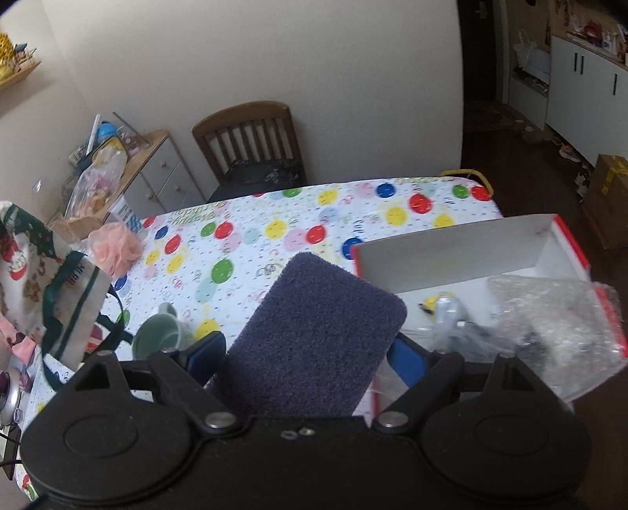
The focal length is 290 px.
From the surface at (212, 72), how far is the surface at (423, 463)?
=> 50.1 in
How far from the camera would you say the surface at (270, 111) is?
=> 39.4 in
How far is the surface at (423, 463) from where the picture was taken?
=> 1.7 in
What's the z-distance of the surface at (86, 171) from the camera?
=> 30.9 in
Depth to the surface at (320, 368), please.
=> 4.6 in
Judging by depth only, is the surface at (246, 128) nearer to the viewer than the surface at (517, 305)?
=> no
